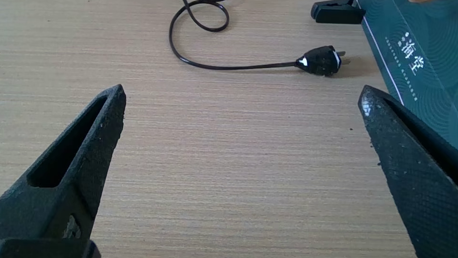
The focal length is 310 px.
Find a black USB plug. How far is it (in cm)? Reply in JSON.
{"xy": [322, 61], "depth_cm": 34.1}
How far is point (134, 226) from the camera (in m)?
0.24
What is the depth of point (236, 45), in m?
0.38
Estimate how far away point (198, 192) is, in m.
0.26
